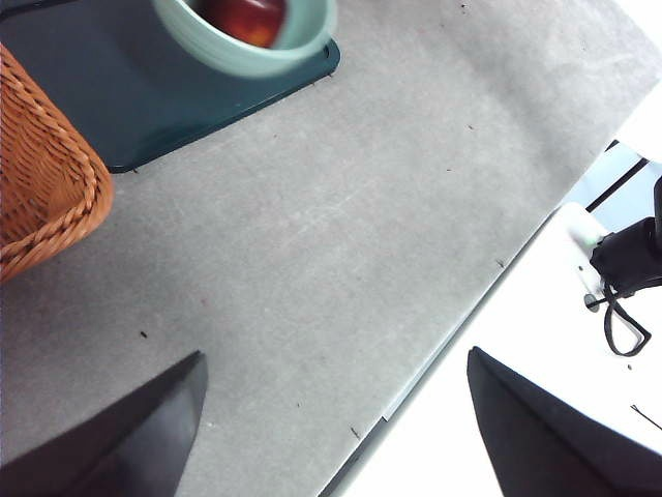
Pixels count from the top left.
- Operator question: is the basket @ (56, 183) on the right of the gripper?
- No
- Break down the path from the hand to the red apple into its three gripper-frame parts. Use a full sentence.
- Measured from the fingertips in the gripper frame, the red apple lies 7 cm left, 11 cm up and 32 cm forward.
- Which way should the end effector shift to line up with the bowl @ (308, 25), left or right? Use a full sentence.
- The side of the gripper that the bowl is on is the left.
